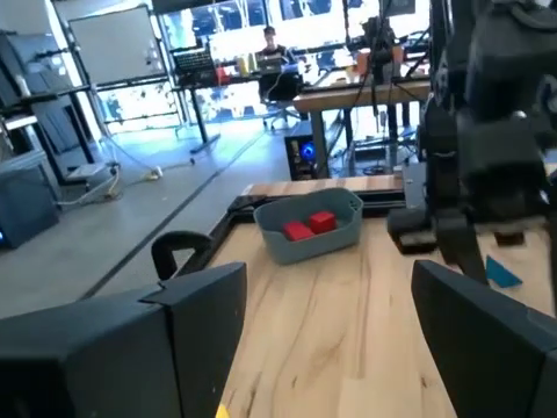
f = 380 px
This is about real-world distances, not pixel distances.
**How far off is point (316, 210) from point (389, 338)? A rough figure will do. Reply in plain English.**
Measured point to point, point (389, 338) and point (316, 210) are 0.27 m apart.

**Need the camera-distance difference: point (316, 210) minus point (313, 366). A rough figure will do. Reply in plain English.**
Taking point (313, 366) as the reference, point (316, 210) is farther away by 0.24 m.

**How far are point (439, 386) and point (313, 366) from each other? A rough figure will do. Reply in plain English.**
The actual distance between point (439, 386) and point (313, 366) is close to 0.12 m.

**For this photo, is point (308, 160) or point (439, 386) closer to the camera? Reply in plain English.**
Looking at point (308, 160) and point (439, 386), what sits nearer the lens is point (439, 386).

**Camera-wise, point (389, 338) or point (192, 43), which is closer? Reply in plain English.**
Of point (389, 338) and point (192, 43), the one in front from the camera's view is point (389, 338).

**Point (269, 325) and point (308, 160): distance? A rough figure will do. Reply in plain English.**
In the real scene, point (269, 325) and point (308, 160) are separated by 2.21 m, point to point.

